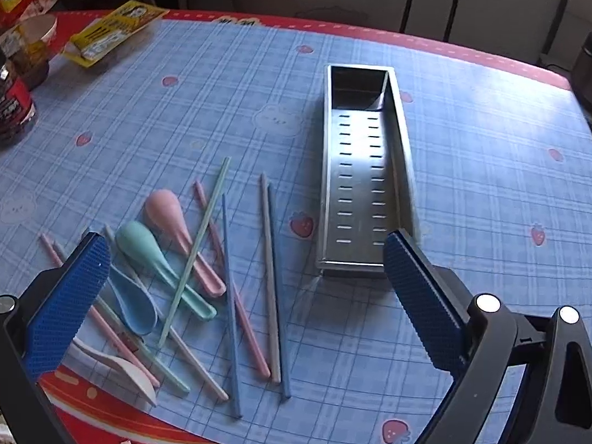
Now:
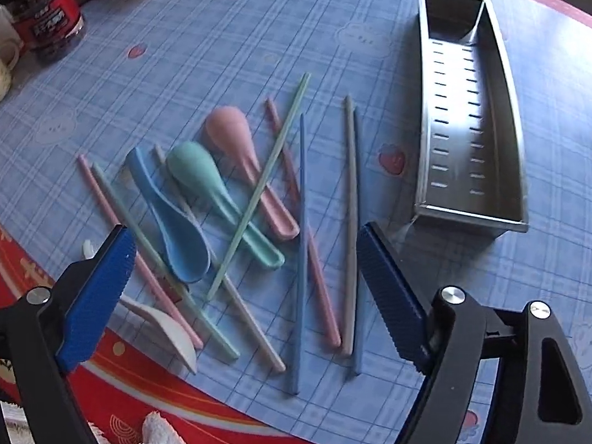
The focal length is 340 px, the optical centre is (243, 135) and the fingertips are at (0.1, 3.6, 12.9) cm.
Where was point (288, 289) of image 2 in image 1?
[222, 335]
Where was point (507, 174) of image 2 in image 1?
[406, 225]
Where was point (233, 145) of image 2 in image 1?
[168, 223]
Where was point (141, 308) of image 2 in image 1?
[106, 357]
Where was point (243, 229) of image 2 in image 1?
[181, 291]
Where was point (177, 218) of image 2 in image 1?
[128, 285]
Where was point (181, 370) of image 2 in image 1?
[145, 405]
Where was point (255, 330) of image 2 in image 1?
[200, 369]
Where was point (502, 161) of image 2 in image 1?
[402, 213]
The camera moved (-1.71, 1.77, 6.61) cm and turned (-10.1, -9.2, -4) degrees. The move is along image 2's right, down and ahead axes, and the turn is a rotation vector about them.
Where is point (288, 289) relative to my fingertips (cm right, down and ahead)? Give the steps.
Match in image 1: (222, 335)
Lens distortion: too large to triangulate
Estimated depth ≈ 23.0 cm
Right of the camera ≈ 3.3 cm
Down from the camera ≈ 11.3 cm
From the fingertips = (right, down, depth) − fingertips = (3.3, 11.3, 23.0) − (0.1, 3.6, 12.9) = (3.2, 7.7, 10.1) cm
Would the fingertips close on that exact spot? no
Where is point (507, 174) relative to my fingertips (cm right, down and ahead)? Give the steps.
Match in image 1: (406, 225)
Lens distortion: too large to triangulate
Estimated depth ≈ 21.9 cm
Right of the camera ≈ 22.0 cm
Down from the camera ≈ 3.3 cm
From the fingertips = (right, down, depth) − fingertips = (22.0, 3.3, 21.9) − (0.1, 3.6, 12.9) = (21.9, -0.3, 9.0) cm
Would the fingertips close on that exact spot? no
